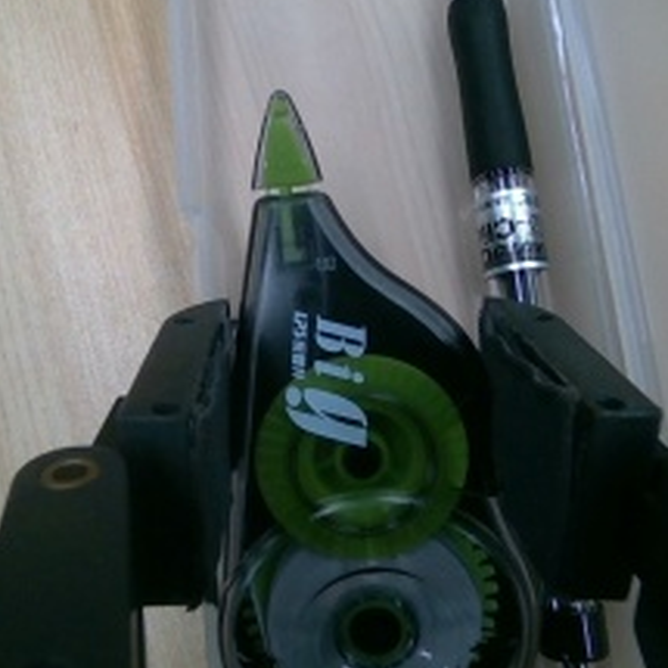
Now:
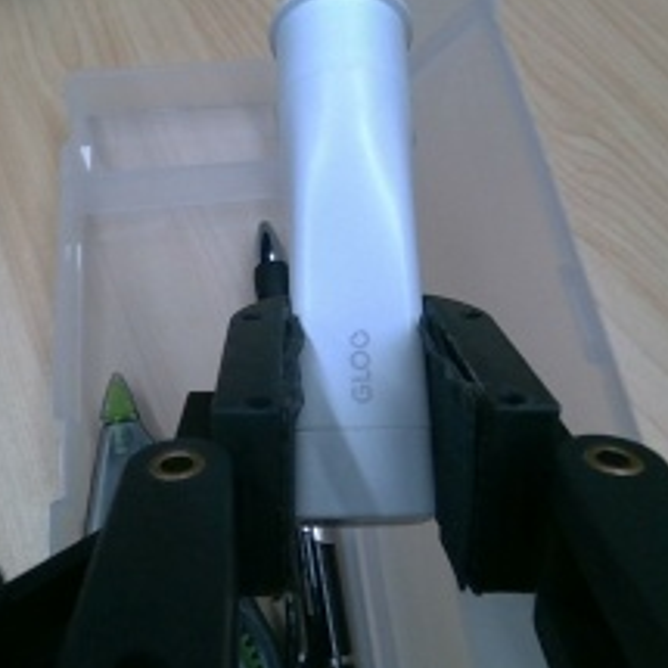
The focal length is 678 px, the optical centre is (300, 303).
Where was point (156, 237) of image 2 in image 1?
out of view
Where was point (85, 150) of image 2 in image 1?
out of view
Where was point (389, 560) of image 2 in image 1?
hidden
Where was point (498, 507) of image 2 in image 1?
on the gripper
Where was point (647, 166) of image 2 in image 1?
out of view
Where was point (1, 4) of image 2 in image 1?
out of view
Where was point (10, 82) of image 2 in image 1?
out of view
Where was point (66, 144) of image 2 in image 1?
out of view
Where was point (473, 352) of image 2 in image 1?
on the gripper
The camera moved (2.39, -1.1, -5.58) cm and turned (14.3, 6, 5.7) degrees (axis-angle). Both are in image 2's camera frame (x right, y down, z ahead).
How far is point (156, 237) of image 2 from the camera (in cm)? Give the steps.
In image 1: out of view, so can't triangulate
Depth ≈ 21.5 cm
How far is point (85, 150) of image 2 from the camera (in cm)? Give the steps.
In image 1: out of view, so can't triangulate
Depth ≈ 22.8 cm
